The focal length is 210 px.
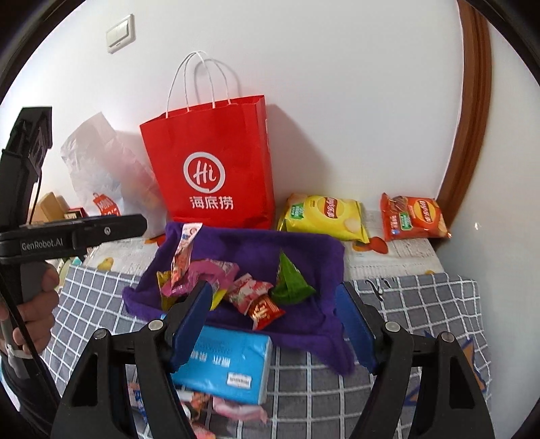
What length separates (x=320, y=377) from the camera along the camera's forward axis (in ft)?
0.720

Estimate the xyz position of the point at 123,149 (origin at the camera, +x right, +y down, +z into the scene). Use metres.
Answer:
(-0.325, -0.173, 0.335)

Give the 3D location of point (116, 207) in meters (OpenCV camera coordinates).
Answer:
(-0.354, -0.049, 0.369)

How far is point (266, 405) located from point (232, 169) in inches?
14.23

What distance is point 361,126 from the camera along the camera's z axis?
0.364 metres

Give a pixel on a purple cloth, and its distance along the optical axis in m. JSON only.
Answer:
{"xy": [314, 250], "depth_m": 0.377}

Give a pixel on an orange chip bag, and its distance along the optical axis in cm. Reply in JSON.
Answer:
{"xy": [413, 216], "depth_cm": 40.7}

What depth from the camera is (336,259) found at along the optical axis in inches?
13.61

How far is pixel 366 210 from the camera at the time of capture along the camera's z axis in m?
0.498

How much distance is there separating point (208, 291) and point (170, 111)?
432 millimetres

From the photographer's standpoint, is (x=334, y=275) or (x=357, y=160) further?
(x=357, y=160)

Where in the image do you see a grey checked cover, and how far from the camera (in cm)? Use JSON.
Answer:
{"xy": [405, 304], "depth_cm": 28.5}

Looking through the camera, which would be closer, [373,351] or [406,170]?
[373,351]

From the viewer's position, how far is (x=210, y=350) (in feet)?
0.669

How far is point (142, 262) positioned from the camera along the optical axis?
15.45 inches

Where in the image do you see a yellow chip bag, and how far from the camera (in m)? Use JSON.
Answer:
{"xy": [324, 216], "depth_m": 0.420}

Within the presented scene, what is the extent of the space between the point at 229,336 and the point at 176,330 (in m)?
0.175

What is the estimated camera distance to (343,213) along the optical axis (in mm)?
425

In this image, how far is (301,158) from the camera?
1.410ft

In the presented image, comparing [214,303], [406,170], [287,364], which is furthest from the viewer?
[406,170]

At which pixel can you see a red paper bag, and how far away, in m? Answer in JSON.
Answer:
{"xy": [213, 169], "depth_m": 0.345}

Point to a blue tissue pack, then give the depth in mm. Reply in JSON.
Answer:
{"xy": [226, 365], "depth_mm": 191}

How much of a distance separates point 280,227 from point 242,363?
27.6cm
